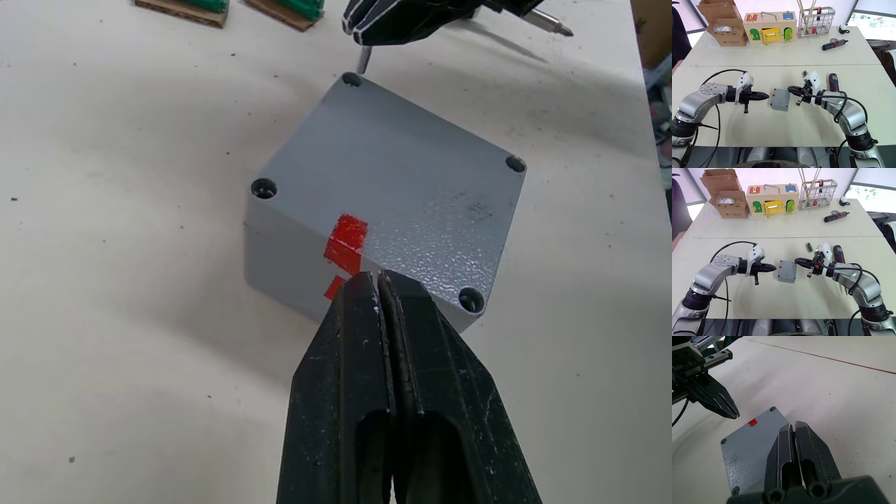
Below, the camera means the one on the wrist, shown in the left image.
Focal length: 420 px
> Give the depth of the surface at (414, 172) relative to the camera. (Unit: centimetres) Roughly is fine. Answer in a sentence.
The surface at (414, 172) lies at roughly 13 cm from the camera.
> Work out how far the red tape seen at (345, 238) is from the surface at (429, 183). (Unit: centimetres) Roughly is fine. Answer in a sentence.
In the real scene, the red tape seen at (345, 238) and the surface at (429, 183) are separated by 4 cm, point to point.
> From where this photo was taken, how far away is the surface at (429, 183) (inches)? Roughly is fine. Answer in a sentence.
The camera sees the surface at (429, 183) at a depth of 5 in.
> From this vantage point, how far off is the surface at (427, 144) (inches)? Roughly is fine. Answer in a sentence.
The estimated depth of the surface at (427, 144) from the camera is 5 in.
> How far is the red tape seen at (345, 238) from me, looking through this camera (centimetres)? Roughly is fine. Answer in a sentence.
Along the camera's viewing axis, the red tape seen at (345, 238) is 11 cm out.
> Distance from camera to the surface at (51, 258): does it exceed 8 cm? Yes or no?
yes
